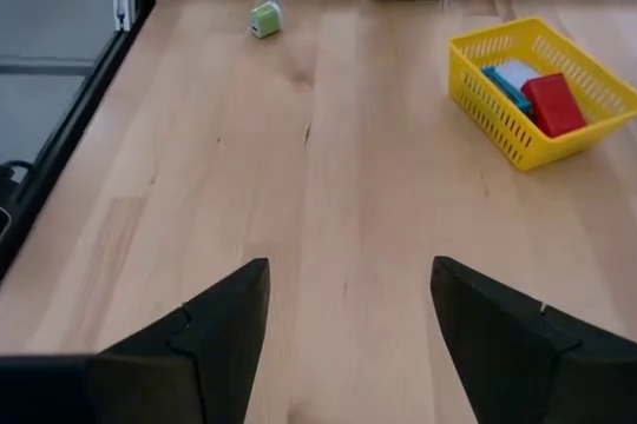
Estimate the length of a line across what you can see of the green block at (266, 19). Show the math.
True span ~ 3.8 cm
Edge pixels: (250, 19), (281, 19)
Span in the image = 281 - 250 = 31 px
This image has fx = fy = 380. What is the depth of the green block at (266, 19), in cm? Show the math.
Distance from the camera = focal length * true span / span in the image = 380 * 3.8 / 31 = 46.6 cm
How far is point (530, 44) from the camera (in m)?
0.402
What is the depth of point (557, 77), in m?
0.356
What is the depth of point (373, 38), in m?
0.476
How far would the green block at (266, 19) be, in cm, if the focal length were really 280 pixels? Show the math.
Distance from the camera = focal length * true span / span in the image = 280 * 3.8 / 31 = 34.3 cm
